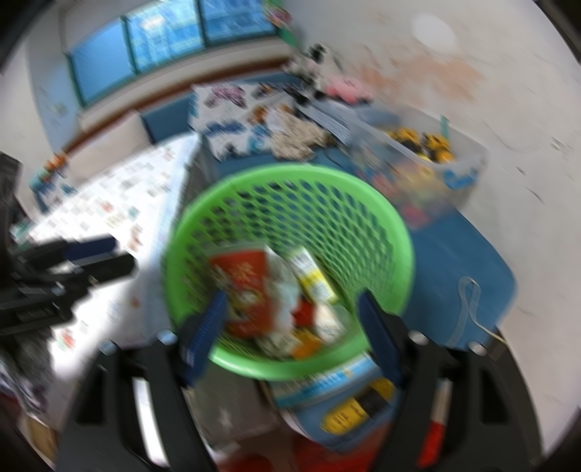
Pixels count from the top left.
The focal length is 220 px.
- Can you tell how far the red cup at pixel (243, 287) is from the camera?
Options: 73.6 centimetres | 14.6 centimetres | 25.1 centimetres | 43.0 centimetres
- 25.1 centimetres
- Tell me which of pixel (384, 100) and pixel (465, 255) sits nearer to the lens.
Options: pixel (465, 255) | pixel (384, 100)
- pixel (465, 255)
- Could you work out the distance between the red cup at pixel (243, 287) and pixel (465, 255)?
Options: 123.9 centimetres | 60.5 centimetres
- 60.5 centimetres
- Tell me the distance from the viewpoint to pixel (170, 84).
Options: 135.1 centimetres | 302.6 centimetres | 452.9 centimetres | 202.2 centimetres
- 135.1 centimetres
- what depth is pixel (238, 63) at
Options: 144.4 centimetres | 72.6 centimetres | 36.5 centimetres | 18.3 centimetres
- 144.4 centimetres
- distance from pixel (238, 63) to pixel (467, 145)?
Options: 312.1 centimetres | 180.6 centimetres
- 180.6 centimetres
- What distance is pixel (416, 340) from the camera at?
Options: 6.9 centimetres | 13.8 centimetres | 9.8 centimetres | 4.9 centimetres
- 6.9 centimetres
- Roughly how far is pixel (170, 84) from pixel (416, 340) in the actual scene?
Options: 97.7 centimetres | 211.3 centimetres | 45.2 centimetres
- 211.3 centimetres
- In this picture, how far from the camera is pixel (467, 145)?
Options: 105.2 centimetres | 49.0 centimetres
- 49.0 centimetres
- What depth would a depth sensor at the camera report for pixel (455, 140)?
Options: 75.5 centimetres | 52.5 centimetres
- 52.5 centimetres
